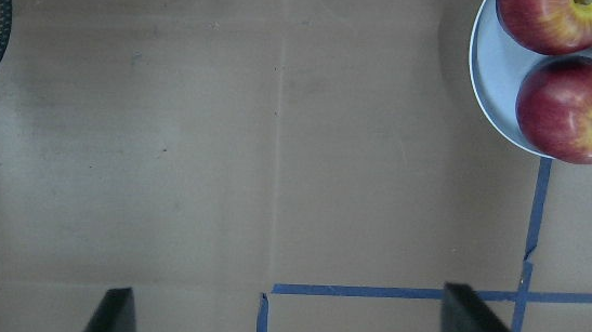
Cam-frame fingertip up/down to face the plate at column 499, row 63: up
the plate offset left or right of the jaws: right 8 in
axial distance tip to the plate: 10 in
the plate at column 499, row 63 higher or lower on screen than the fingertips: higher
